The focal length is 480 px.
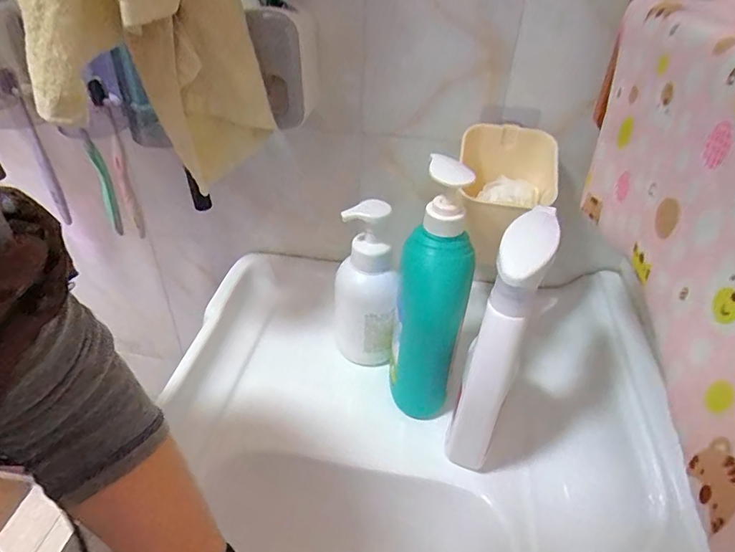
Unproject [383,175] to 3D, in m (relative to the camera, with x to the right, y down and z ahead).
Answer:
(0.020, -0.127, 0.600)

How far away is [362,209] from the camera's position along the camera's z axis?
48.8 cm

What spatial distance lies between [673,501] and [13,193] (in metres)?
0.520

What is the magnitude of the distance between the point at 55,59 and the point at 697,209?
41.4cm

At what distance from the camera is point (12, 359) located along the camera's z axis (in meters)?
0.222

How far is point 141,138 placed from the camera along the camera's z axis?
476mm

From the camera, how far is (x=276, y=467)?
1.695ft

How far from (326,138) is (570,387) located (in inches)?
16.16

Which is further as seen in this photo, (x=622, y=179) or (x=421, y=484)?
(x=421, y=484)

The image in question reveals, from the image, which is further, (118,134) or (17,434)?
(118,134)

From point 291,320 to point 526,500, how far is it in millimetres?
346

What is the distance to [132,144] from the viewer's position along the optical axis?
52.9 cm

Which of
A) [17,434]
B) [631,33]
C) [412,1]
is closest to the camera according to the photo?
[17,434]

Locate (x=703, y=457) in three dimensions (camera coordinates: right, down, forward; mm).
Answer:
(127, 68, 180)

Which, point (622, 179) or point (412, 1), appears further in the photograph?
point (412, 1)

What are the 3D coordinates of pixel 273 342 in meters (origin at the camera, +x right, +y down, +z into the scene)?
(-0.121, 0.085, 0.615)

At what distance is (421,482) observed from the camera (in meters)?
0.480

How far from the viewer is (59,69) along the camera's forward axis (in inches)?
13.47

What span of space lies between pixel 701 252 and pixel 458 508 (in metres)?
0.349

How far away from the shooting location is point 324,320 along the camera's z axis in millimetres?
638

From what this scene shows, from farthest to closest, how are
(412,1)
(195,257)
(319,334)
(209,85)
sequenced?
(195,257), (319,334), (412,1), (209,85)

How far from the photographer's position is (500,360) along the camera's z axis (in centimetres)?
41.2

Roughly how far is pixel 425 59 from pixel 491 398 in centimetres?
37.8
